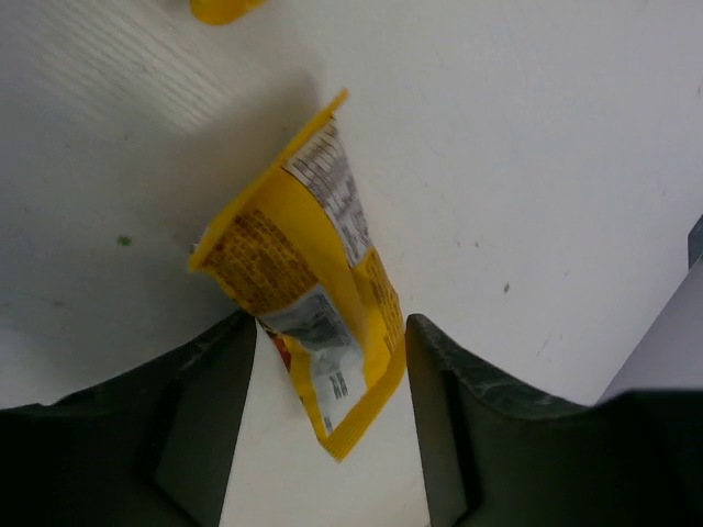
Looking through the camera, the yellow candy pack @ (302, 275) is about 12.2cm away.
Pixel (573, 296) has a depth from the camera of 34.5cm.
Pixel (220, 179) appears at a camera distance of 12.7cm.
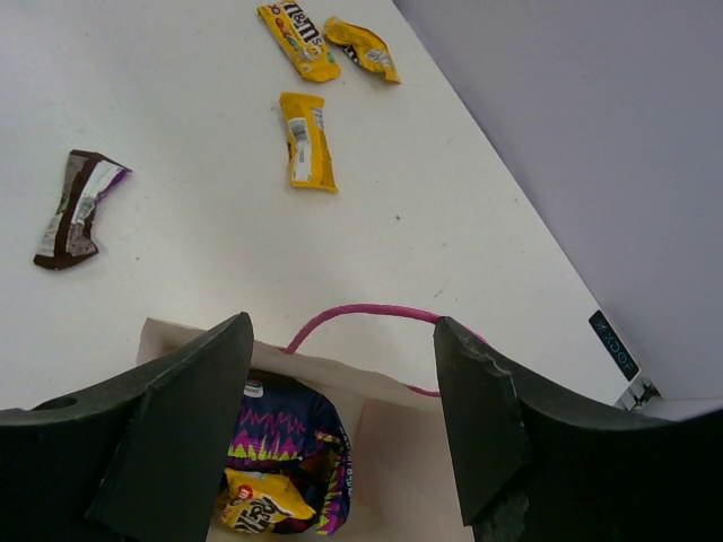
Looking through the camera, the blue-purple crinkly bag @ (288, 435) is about 29.6cm away.
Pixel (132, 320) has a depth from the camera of 44.3cm.
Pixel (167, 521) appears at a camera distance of 8.6cm.
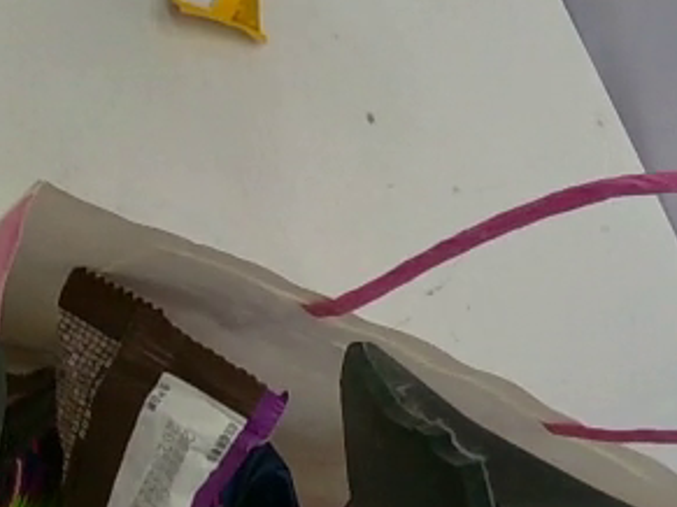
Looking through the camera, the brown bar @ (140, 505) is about 21.1cm away.
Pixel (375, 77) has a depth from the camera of 58.4cm.
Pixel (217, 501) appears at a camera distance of 26.8cm.
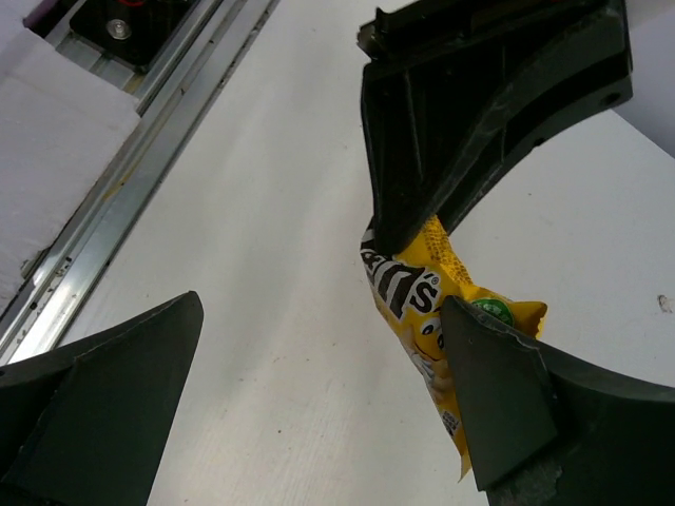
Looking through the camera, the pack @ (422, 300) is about 16.6cm away.
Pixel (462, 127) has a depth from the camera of 17.0cm.
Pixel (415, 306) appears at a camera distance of 16.8cm.
